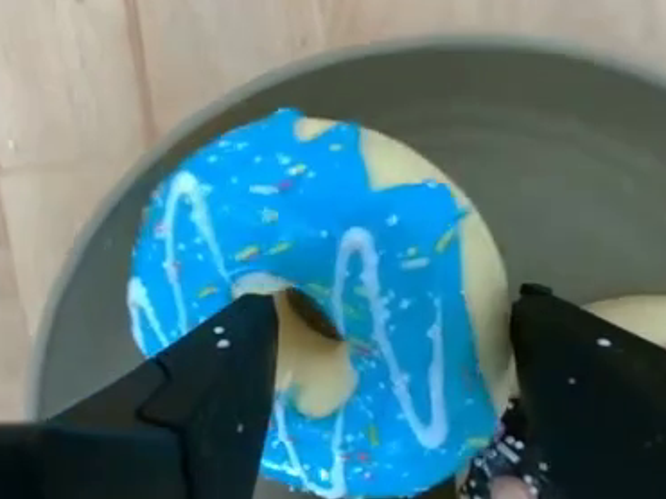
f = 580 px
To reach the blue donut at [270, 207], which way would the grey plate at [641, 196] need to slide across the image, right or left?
left
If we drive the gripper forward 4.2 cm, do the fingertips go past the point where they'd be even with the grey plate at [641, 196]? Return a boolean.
true
